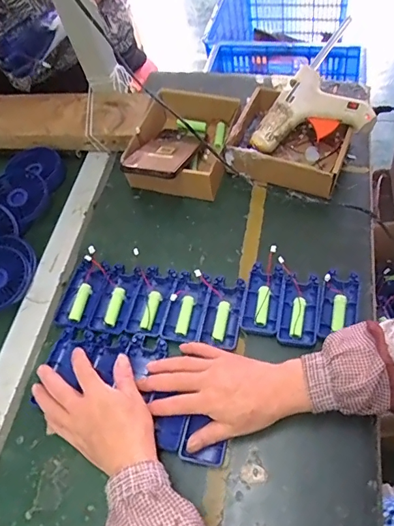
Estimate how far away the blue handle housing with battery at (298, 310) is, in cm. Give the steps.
Edges: (311, 275), (303, 348)
True span ≈ 8.8 cm
Apparent span = √((311 - 303)² + (348 - 275)²) = 73 px
Focal length ≈ 440 px
Depth = focal length × true span / apparent span = 440 × 8.8 / 73 = 53.0 cm
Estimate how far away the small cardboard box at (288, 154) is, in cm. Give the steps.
Edges: (236, 121), (339, 174)
True span ≈ 17.3 cm
Apparent span = √((339 - 236)² + (174 - 121)²) = 116 px
Depth = focal length × true span / apparent span = 440 × 17.3 / 116 = 65.6 cm
